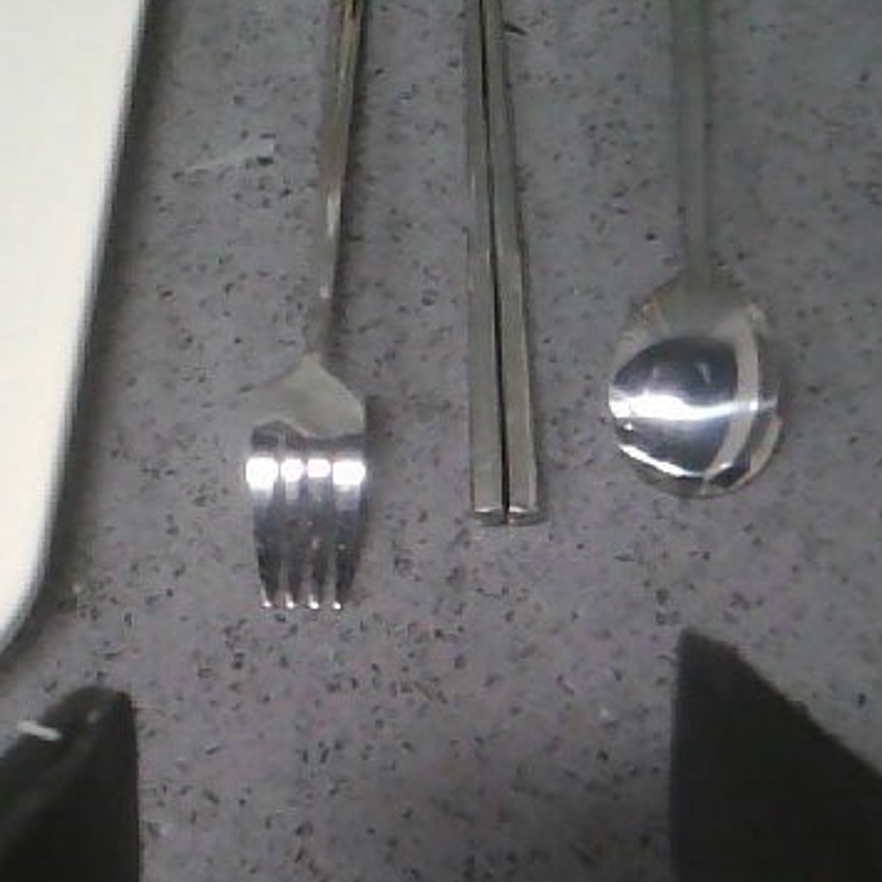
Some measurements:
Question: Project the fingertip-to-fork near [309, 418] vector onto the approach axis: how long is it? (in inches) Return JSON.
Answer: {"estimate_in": 6.1}

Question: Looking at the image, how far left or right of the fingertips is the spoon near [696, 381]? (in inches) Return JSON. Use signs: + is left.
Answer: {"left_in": -2.5}

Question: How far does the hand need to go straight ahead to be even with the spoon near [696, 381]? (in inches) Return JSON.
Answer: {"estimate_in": 6.2}

